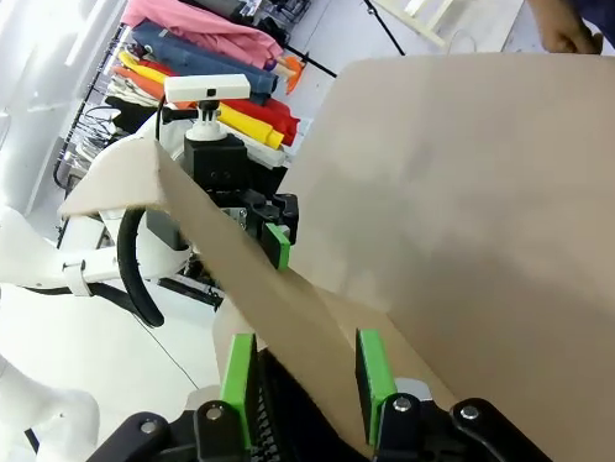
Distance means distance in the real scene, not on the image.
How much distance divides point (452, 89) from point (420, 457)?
0.446m

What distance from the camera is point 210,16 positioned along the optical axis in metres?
1.726

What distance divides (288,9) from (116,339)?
20.458 ft

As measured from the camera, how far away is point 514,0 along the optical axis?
5.990ft

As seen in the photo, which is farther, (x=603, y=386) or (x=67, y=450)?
(x=67, y=450)

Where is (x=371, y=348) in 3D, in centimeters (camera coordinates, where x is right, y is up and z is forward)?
(2.3, -4.2, 15.3)

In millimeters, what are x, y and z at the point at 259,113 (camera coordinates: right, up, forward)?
(-189, 470, 1736)

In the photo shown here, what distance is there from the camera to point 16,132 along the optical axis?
3885 millimetres

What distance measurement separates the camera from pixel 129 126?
1.719 metres

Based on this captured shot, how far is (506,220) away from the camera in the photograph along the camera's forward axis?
325mm

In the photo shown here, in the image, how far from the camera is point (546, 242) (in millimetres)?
283

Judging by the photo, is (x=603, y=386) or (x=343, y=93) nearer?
(x=603, y=386)

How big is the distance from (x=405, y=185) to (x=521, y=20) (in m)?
1.761

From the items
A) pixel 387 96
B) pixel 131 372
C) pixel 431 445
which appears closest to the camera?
pixel 431 445

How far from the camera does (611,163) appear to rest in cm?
25.1

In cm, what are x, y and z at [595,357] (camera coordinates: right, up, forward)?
(16.7, -7.3, 21.5)

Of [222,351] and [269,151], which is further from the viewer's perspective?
[269,151]

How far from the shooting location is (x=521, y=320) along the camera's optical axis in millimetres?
277

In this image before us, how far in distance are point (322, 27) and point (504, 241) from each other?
4.997 m

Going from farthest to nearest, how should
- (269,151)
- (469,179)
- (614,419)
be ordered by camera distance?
(269,151) > (469,179) > (614,419)

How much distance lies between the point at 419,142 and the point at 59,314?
1467 mm

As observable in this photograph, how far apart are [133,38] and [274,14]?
217.51 inches

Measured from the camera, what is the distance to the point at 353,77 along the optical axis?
0.739m
